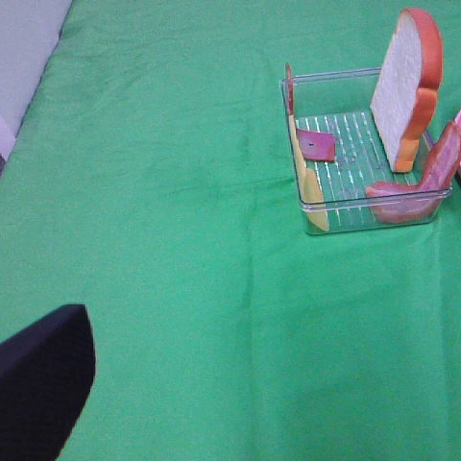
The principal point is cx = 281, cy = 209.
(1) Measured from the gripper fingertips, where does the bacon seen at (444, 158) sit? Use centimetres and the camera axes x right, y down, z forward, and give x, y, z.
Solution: (14.2, -7.6, 29.3)
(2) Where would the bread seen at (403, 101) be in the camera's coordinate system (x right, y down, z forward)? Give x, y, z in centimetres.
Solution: (11.5, -10.2, 44.8)
